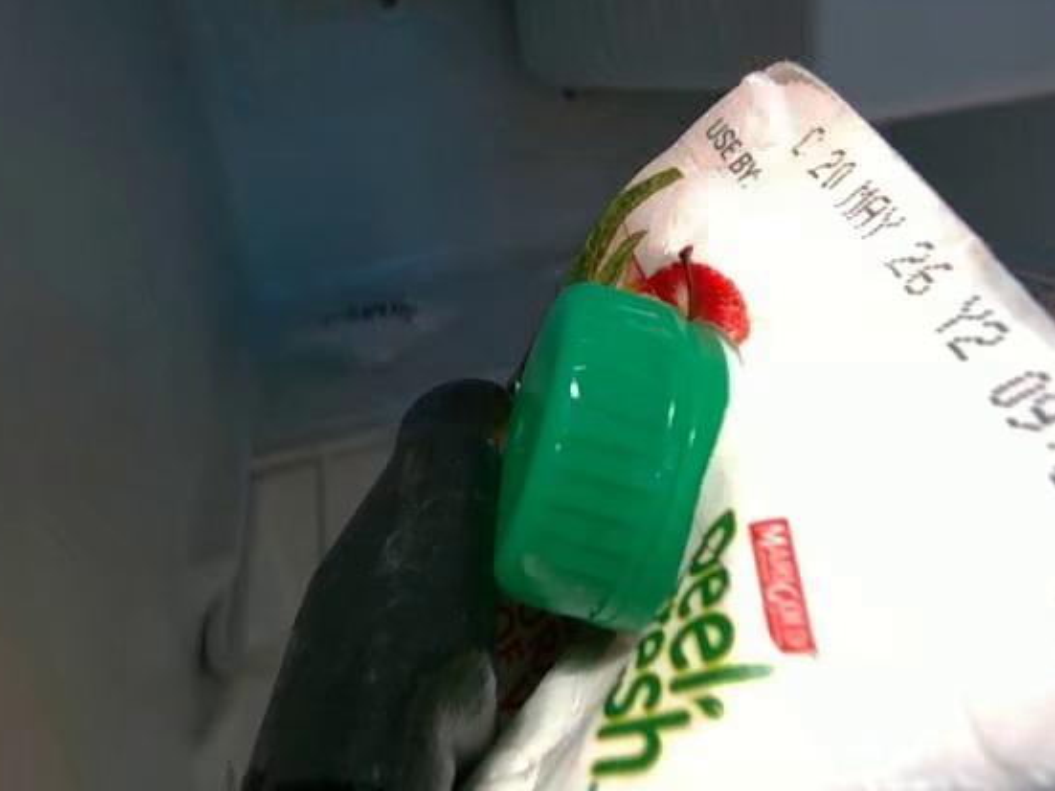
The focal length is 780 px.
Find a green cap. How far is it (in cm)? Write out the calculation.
Position in the image: (623, 387)
Opposite edges: (561, 614), (649, 298)
Size in the image = √((649 - 561)² + (614 - 298)²) = 328 px
Actual size ≈ 2.7 cm
Distance from the camera = focal length · actual size / size in the image = 780 · 2.7 / 328 = 6.4 cm
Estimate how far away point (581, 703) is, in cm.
6.2
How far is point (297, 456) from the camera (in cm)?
28.7
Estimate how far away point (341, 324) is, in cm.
36.0
